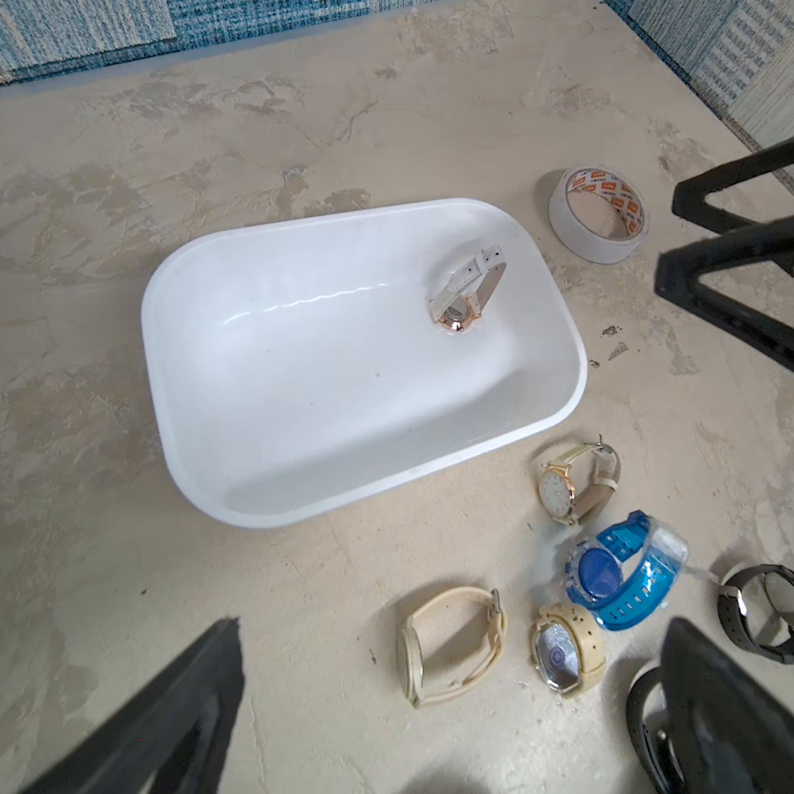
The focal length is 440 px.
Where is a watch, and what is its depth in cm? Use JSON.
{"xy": [462, 296], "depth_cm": 32.3}
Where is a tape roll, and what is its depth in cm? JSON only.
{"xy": [598, 214], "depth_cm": 42.6}
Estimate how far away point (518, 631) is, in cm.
27.3
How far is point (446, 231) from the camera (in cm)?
32.0
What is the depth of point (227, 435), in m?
0.273
